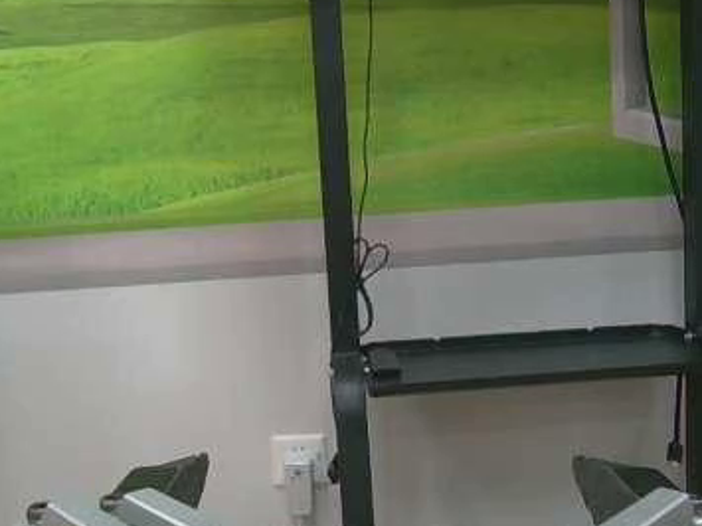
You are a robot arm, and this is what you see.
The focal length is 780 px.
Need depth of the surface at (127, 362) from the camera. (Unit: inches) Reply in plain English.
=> Approximately 48.3 inches.
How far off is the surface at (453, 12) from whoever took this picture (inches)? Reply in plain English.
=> I'd estimate 46.3 inches.
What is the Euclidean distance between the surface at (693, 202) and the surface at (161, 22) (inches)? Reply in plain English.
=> It comes to 32.3 inches.
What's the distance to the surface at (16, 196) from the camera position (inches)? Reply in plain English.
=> 47.3 inches from the camera.
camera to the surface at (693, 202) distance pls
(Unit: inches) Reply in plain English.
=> I'd estimate 42.7 inches.
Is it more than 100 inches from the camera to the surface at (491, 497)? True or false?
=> false
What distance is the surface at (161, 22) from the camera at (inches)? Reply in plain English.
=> Maybe 46.4 inches.
